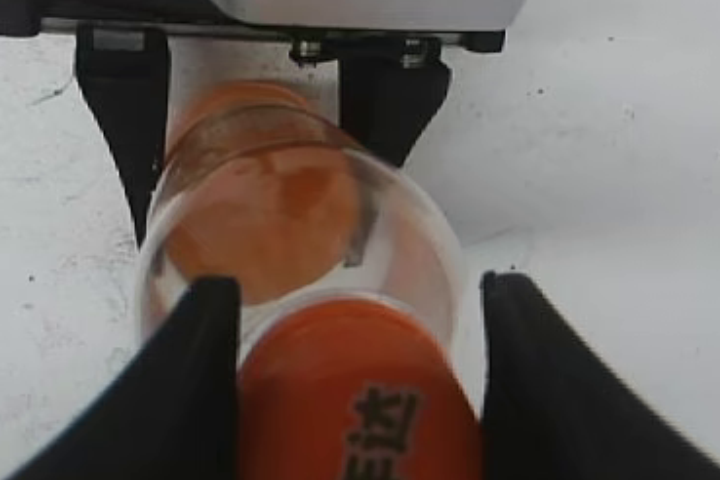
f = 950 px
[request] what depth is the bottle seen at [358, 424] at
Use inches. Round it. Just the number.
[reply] 4
